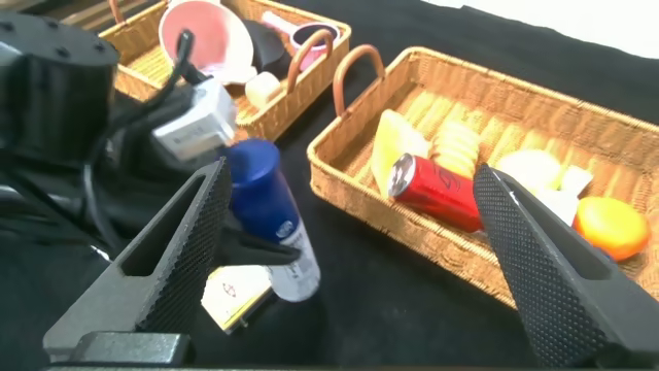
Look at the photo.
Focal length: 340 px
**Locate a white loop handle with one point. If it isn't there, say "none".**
none

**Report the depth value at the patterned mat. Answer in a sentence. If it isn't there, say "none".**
none

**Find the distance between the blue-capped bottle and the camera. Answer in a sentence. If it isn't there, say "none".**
The photo places the blue-capped bottle at a depth of 10.0 in.

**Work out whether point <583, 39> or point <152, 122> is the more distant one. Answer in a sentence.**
Between point <583, 39> and point <152, 122>, the more distant from the lens is point <583, 39>.

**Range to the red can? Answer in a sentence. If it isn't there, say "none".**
The estimated depth of the red can from the camera is 13.7 in.

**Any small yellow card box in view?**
Yes.

